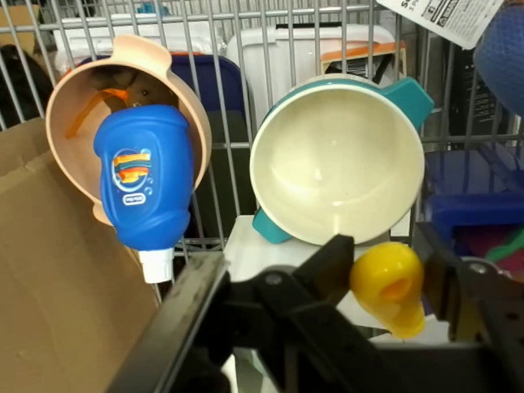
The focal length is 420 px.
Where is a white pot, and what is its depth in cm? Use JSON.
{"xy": [338, 161], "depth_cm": 33.5}
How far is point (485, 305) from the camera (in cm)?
10.0
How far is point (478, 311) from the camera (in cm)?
9.9
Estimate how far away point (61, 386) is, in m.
0.335
